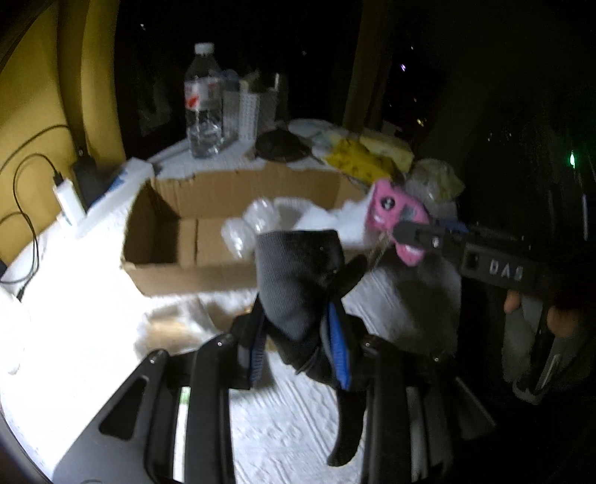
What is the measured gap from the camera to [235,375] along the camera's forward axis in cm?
6.9

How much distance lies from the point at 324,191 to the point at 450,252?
0.705ft

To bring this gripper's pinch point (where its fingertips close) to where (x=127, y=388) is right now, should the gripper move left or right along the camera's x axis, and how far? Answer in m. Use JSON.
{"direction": "left", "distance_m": 0.053}

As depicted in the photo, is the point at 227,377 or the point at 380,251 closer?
the point at 227,377

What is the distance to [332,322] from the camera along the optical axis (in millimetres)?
93

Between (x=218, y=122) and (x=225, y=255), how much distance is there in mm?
272

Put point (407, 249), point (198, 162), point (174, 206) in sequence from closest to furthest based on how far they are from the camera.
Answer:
point (407, 249)
point (174, 206)
point (198, 162)

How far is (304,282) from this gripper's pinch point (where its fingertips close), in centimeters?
3.3

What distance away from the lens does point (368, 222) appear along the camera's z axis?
197 mm

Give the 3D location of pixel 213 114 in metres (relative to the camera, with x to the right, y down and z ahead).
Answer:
(-0.147, -0.225, 0.344)

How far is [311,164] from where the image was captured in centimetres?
43.7

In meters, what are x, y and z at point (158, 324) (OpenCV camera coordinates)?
(-0.107, 0.065, 0.146)

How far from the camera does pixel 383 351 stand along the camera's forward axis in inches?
2.81

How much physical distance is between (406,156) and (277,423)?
49.8 centimetres

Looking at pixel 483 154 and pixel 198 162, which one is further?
pixel 483 154

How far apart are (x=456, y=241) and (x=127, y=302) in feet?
0.979

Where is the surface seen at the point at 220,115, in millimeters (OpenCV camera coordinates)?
(-140, -232, 361)

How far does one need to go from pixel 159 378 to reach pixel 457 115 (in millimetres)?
2253

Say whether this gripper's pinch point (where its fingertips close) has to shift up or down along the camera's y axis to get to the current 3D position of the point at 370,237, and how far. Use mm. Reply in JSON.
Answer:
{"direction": "up", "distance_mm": 38}

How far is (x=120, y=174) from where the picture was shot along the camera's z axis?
294 mm

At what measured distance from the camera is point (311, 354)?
9.5cm

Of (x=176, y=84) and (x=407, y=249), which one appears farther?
(x=176, y=84)

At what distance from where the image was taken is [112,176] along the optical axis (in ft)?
0.936

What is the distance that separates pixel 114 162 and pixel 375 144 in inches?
19.99

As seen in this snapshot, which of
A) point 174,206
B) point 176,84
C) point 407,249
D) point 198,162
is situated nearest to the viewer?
point 407,249

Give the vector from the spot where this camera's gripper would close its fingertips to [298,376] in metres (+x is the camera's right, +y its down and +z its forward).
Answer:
(0.002, 0.090, 0.051)

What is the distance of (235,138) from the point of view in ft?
1.548
